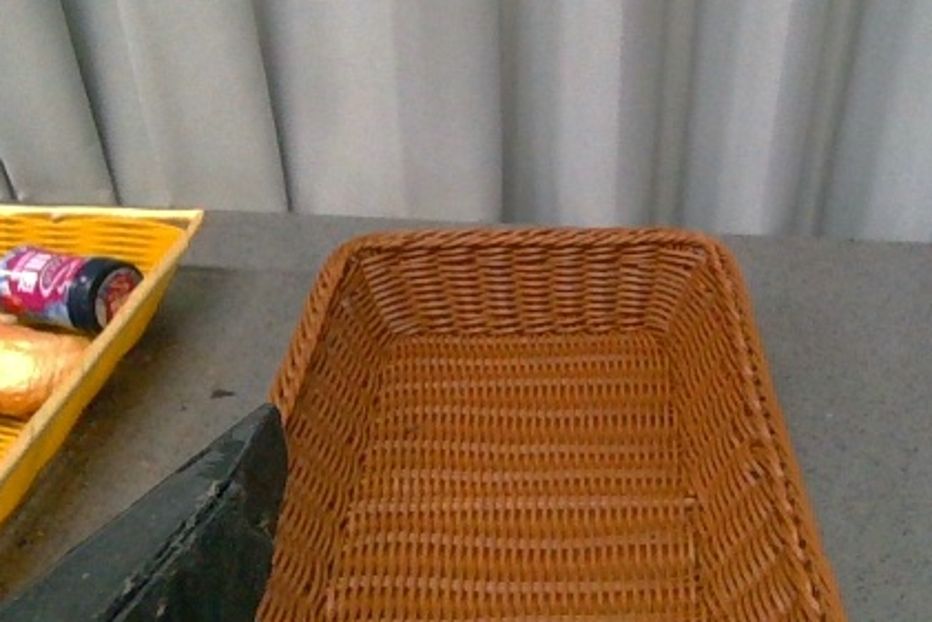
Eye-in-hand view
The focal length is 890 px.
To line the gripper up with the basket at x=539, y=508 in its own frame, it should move 19 mm left and 264 mm down.
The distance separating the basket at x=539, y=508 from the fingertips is 351 mm.
